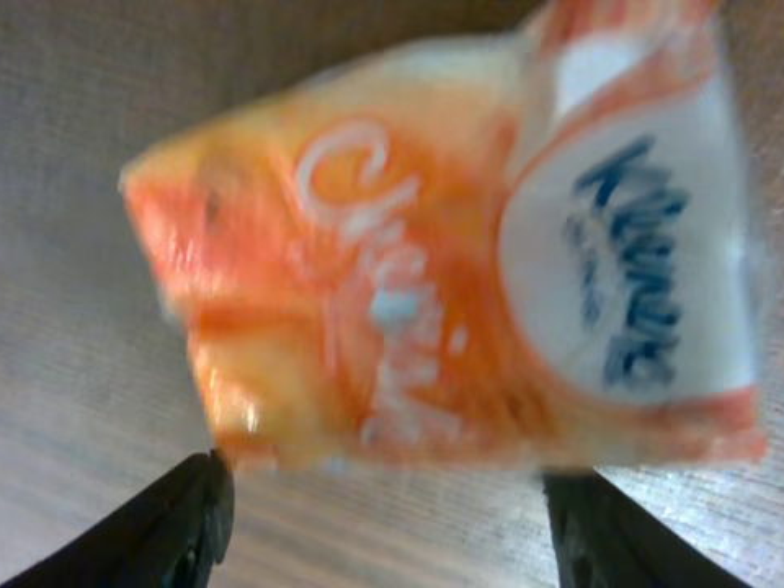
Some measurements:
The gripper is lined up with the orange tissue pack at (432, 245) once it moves 0.8 centimetres right and 4.6 centimetres up.
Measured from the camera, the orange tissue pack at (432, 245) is 7.4 centimetres away.
